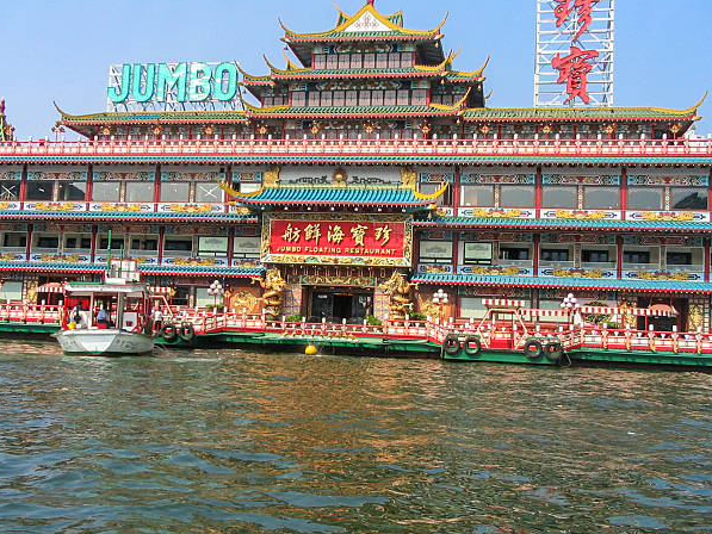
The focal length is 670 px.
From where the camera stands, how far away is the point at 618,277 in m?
37.3

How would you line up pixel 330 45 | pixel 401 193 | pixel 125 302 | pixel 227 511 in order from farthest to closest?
pixel 330 45 → pixel 401 193 → pixel 125 302 → pixel 227 511

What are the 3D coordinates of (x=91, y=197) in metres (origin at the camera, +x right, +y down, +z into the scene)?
(-17.41, -4.59, 43.94)

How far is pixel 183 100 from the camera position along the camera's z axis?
158 ft

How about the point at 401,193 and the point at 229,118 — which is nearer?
the point at 401,193

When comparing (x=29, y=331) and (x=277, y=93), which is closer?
(x=29, y=331)

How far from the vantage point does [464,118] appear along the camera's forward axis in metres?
42.8

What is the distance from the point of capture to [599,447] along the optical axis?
50.9 ft

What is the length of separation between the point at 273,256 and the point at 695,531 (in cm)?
3088

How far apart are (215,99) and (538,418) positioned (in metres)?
36.8

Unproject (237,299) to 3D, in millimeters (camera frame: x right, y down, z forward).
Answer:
(-7279, 2021, 41255)

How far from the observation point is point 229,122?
150 ft

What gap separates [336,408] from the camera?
61.7ft

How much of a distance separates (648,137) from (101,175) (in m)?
34.9

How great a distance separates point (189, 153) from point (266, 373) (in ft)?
70.0

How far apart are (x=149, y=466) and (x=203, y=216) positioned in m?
29.6

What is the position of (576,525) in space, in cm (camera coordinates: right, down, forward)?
(350, 410, 1065)

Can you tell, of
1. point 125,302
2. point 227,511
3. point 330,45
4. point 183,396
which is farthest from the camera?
point 330,45

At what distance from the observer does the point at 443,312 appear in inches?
1503

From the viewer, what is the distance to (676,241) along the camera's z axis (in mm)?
37013

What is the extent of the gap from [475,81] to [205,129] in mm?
18775

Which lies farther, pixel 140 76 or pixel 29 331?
pixel 140 76

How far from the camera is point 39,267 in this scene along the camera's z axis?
4244 centimetres
